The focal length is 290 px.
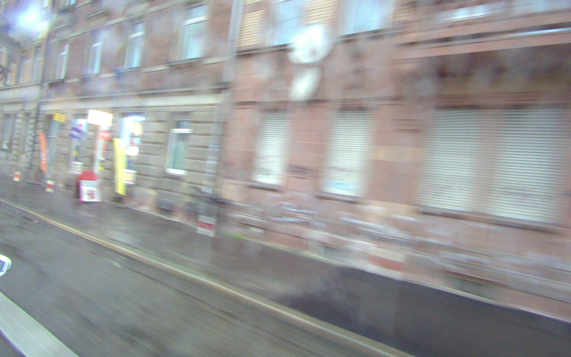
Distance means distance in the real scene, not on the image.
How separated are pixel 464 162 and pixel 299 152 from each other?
11.3 ft

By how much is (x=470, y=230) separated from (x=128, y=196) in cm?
1025

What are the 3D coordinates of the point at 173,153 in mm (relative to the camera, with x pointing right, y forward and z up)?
(-3873, 10039, 1078)

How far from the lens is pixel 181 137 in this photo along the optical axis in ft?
33.4

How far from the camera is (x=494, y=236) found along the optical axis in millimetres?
5094

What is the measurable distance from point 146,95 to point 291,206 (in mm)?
6968

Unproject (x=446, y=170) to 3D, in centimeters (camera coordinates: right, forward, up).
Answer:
(313, 575, 30)

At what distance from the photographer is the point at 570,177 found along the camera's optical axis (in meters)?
4.66

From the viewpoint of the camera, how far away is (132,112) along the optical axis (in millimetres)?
10833

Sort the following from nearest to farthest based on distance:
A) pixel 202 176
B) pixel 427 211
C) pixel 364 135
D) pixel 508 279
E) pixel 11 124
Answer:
pixel 508 279 → pixel 427 211 → pixel 364 135 → pixel 202 176 → pixel 11 124

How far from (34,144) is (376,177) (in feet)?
56.6

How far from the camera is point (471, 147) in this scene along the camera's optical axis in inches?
219

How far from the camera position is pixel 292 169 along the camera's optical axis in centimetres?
719

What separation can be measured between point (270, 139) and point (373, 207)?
3267 mm

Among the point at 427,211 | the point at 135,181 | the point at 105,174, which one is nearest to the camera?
the point at 427,211

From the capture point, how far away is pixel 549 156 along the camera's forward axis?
4.95 m

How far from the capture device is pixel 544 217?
494cm

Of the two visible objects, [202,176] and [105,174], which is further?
[105,174]

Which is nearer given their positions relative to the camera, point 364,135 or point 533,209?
point 533,209

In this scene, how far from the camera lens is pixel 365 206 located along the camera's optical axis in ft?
20.5

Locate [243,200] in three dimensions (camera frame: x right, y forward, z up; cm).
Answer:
(-118, 792, -38)

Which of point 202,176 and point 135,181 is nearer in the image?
point 202,176

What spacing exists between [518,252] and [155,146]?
9995mm
